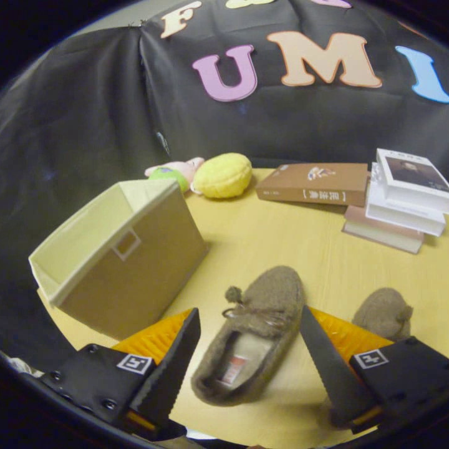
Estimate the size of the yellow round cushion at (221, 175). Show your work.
Physical size: about 15.9 cm
Edges: (194, 175), (251, 175)
Apparent size = 251 - 194 = 57 px
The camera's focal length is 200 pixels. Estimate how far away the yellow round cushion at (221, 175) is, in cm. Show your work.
Distance = focal length * physical size / apparent size = 200 * 15.9 / 57 = 55.8 cm
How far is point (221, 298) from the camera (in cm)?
32.2
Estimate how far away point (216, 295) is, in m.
0.328
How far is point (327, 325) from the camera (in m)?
0.109
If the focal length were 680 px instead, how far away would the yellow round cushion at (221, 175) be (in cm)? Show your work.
Distance = focal length * physical size / apparent size = 680 * 15.9 / 57 = 189.7 cm
